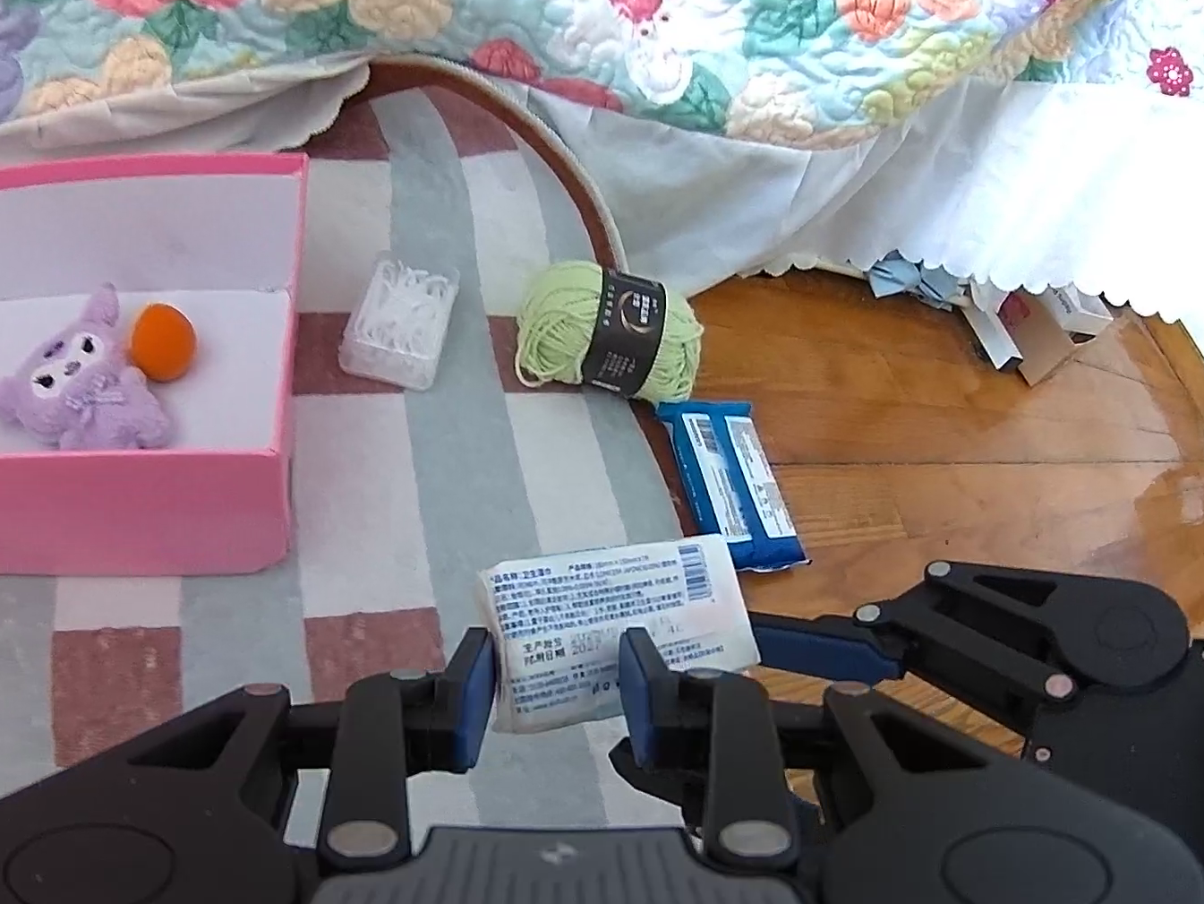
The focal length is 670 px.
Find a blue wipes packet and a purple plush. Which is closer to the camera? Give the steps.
Blue wipes packet: pixel (734, 496), depth ≈ 41.8 cm
Purple plush: pixel (78, 395), depth ≈ 28.7 cm
Compare the depths: 28.7 < 41.8
Closer to the camera: purple plush
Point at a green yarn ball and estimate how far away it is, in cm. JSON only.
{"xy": [555, 318], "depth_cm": 39.5}
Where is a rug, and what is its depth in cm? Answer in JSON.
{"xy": [540, 476], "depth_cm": 40.3}
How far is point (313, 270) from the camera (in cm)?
42.6
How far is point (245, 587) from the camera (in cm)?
30.9
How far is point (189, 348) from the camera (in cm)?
34.0
